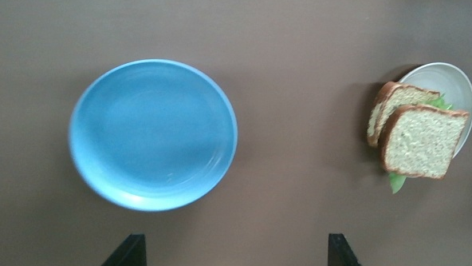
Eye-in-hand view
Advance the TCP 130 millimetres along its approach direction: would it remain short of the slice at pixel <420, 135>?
Yes.
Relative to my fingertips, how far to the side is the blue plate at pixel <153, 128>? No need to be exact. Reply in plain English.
The left/right displacement of the blue plate at pixel <153, 128> relative to the tool tip is 126 millimetres left.
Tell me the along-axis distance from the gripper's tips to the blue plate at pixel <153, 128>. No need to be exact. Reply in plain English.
The axial distance from the jaws to the blue plate at pixel <153, 128> is 242 millimetres.
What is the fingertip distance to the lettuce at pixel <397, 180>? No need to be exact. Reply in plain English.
The distance from the fingertips to the lettuce at pixel <397, 180> is 416 millimetres.
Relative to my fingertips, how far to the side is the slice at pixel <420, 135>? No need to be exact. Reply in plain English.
Measured left/right from the fingertips, the slice at pixel <420, 135> sits 248 millimetres right.
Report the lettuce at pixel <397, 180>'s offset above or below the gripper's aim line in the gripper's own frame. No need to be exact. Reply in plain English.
In the gripper's frame, the vertical correction needed to align with the lettuce at pixel <397, 180> is 61 millimetres down.
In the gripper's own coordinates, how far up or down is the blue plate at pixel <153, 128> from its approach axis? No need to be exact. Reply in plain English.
The up/down offset of the blue plate at pixel <153, 128> from the tool axis, in the gripper frame, is 35 millimetres up.
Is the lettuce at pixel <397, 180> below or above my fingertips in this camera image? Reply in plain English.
In the camera image, the lettuce at pixel <397, 180> is above the fingertips.
